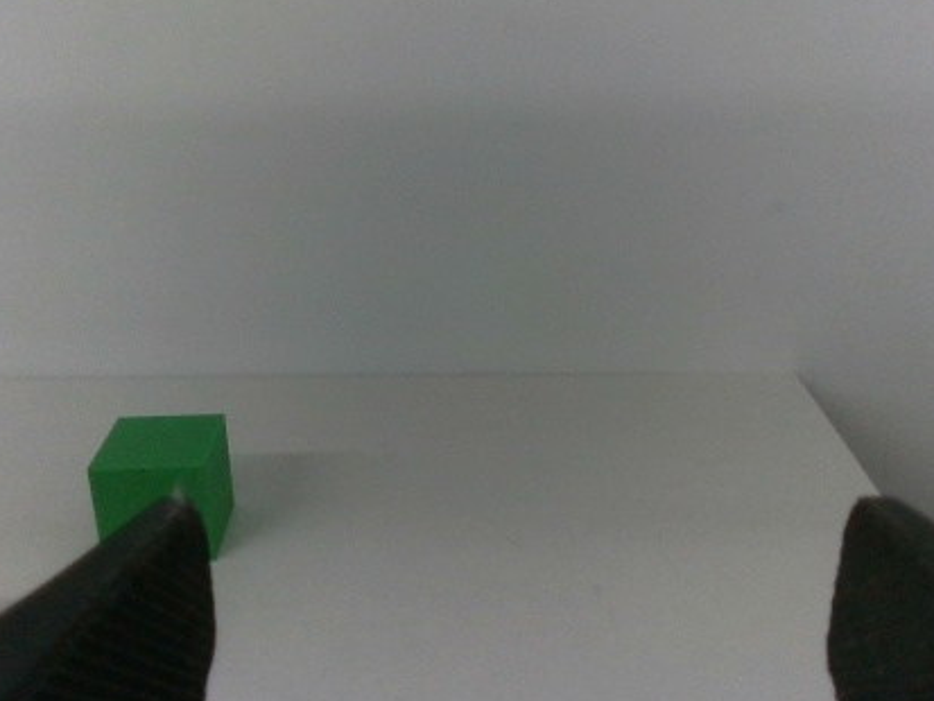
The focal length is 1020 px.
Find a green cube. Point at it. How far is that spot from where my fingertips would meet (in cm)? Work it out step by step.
Where the fingertips would meet: pixel (518, 583), depth ≈ 11.9 cm
Green cube: pixel (161, 480), depth ≈ 45.2 cm
Forward = object depth - fingertip depth = 45.2 - 11.9 = 33.3 cm
Right of the fingertips ≈ -13.7 cm
Down from the fingertips ≈ 4.4 cm
Distance = sqrt(forward^2 + right^2 + down^2) = sqrt(33.3^2 + (-13.7)^2 + 4.4^2) = 36.3 cm
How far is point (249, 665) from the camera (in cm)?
41.0
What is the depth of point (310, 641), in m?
0.423
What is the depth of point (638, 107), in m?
0.602
